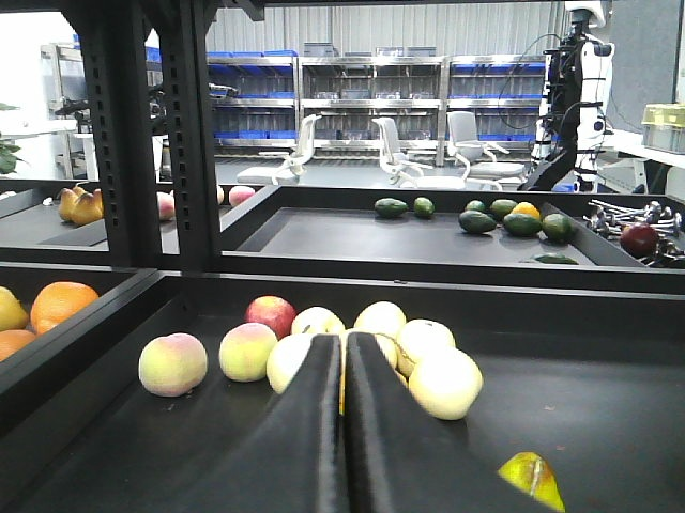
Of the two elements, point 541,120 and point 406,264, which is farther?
point 541,120

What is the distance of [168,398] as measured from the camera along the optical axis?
0.657 m

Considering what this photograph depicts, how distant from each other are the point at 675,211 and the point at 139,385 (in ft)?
4.622

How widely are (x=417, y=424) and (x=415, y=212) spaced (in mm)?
1482

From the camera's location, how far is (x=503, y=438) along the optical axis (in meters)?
0.575

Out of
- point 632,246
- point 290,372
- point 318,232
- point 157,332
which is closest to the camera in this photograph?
point 290,372

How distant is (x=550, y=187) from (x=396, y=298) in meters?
1.862

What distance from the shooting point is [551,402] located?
643 millimetres

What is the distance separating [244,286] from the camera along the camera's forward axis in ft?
2.849

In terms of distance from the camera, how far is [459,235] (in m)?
1.348

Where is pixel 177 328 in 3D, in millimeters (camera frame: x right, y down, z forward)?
(-256, 140, 838)

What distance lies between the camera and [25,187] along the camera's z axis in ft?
5.788

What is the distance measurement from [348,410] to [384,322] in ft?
2.037

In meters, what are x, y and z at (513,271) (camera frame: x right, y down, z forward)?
(0.298, 0.055, 0.911)

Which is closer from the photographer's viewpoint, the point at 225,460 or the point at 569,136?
the point at 225,460

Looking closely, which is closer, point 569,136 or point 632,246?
point 632,246

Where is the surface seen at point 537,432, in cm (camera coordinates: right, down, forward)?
(21.8, 21.2, 58.7)

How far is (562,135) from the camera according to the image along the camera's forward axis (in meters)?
2.342

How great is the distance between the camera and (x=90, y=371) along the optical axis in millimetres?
639

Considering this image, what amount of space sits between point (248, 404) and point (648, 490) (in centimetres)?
42.7

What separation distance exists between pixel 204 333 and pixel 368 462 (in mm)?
789

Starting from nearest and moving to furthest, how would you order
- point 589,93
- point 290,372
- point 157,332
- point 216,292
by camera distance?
point 290,372, point 157,332, point 216,292, point 589,93

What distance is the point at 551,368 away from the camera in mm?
723
